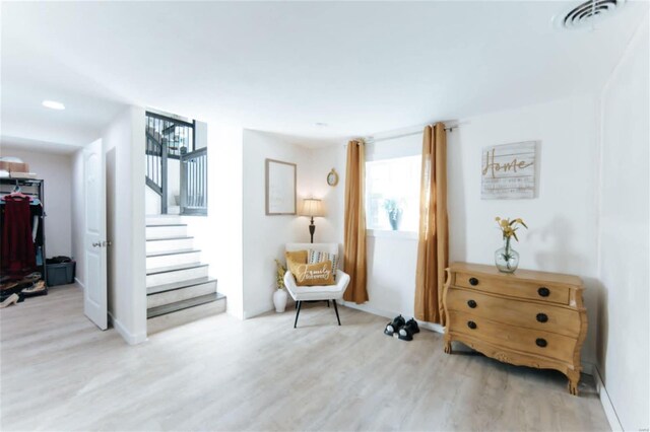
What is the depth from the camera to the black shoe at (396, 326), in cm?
299.0
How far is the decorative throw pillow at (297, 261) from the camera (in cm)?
358.4
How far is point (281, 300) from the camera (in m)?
3.543
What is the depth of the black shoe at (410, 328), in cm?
291.7
